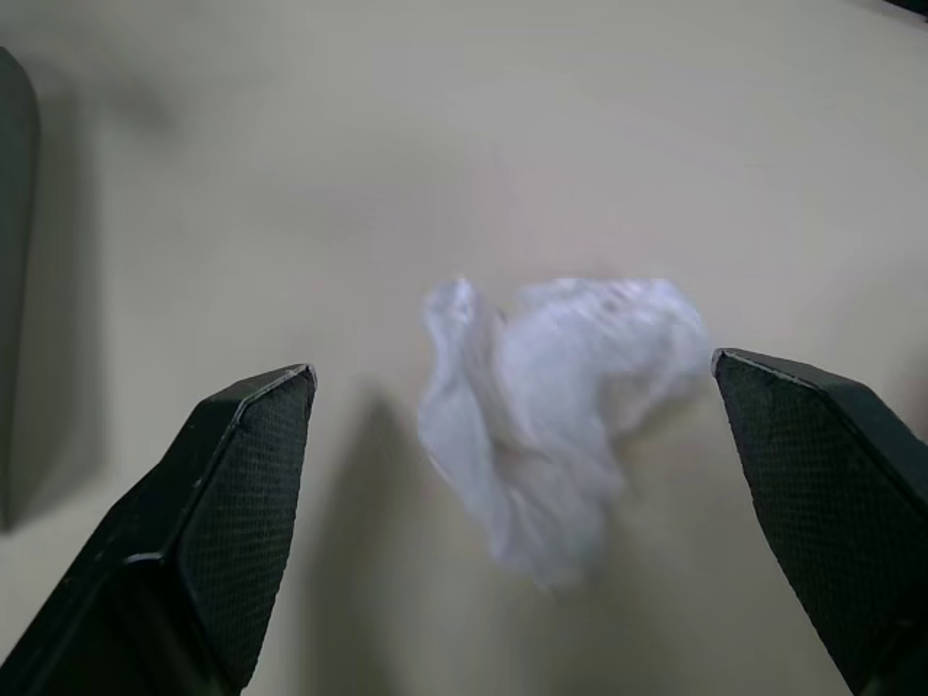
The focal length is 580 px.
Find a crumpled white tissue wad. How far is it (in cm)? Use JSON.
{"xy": [558, 408], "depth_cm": 10.2}
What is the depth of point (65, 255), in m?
0.153
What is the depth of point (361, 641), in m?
0.094
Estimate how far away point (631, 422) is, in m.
0.110
